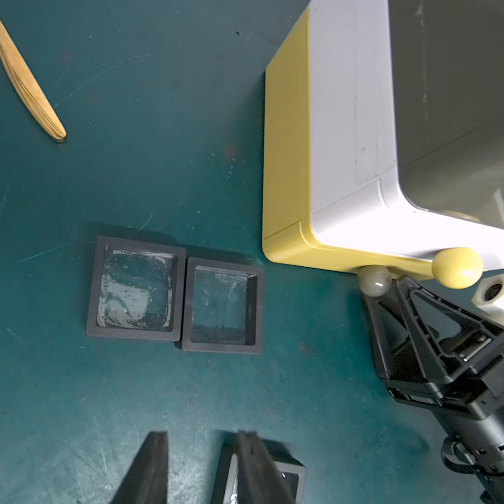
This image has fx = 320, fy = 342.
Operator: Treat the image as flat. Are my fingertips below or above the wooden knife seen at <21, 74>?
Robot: below
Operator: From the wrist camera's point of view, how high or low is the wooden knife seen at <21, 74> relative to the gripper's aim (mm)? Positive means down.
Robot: -108
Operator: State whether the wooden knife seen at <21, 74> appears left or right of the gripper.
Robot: left
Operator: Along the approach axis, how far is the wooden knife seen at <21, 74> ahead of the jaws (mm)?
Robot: 220
